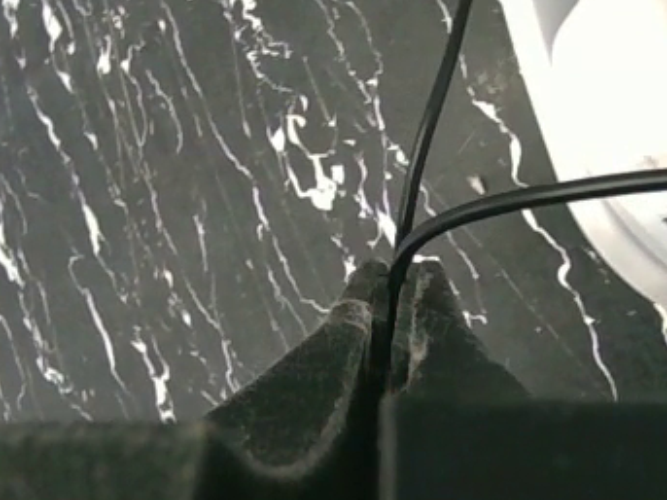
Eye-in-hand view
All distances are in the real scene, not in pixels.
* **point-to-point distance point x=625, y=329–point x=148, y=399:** 313 millimetres
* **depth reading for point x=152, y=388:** 487 millimetres
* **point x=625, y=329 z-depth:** 255 millimetres
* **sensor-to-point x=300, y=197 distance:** 346 millimetres
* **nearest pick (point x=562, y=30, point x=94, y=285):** point x=562, y=30
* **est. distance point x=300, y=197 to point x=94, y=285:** 199 millimetres
